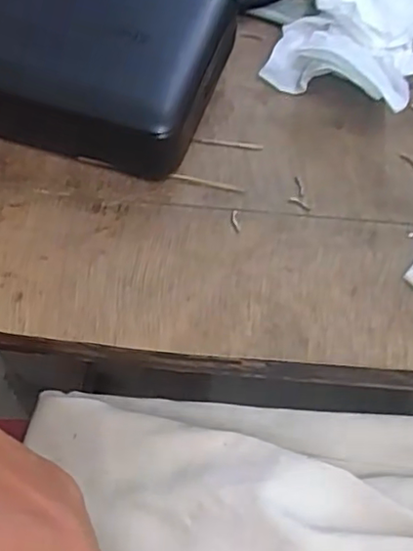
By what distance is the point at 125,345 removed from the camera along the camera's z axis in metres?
0.196

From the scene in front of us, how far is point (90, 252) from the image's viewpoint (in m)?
0.210

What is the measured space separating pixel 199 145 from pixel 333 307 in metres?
0.077

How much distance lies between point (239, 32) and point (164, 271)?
108 millimetres

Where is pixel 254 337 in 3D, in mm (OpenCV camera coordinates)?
(15, 19, 198)

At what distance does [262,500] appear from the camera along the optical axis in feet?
0.605

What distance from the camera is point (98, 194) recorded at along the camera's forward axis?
0.728 feet

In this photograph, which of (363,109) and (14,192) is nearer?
(14,192)

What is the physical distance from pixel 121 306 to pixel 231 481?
6.5 centimetres

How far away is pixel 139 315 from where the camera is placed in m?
0.201

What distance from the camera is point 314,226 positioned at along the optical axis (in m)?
0.221

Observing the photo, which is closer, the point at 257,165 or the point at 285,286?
the point at 285,286

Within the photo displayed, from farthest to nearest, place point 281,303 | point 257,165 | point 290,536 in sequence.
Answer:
1. point 257,165
2. point 281,303
3. point 290,536

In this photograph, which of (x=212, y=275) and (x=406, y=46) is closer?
(x=212, y=275)

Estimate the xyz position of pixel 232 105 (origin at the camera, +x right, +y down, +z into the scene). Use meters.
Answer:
(0.009, -0.062, 0.246)

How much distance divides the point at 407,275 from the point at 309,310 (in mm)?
34

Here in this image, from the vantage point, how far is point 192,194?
0.733ft

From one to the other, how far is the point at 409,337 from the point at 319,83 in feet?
0.338

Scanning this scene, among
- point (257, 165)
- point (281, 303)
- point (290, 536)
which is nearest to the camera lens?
point (290, 536)

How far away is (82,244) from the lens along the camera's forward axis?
0.695ft

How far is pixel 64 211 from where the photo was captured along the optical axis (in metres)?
0.220

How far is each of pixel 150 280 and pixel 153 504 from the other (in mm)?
72

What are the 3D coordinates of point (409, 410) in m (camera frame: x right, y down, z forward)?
(0.069, 0.047, 0.223)
